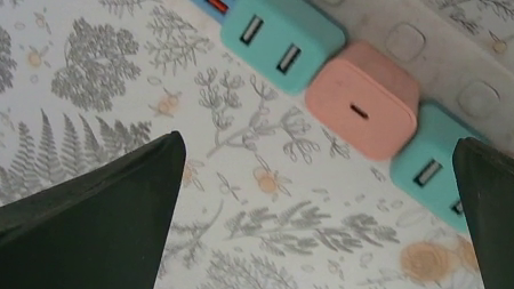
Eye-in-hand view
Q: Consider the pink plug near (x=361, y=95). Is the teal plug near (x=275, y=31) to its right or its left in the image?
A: left
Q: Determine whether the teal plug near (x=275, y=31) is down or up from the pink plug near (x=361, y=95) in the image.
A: up
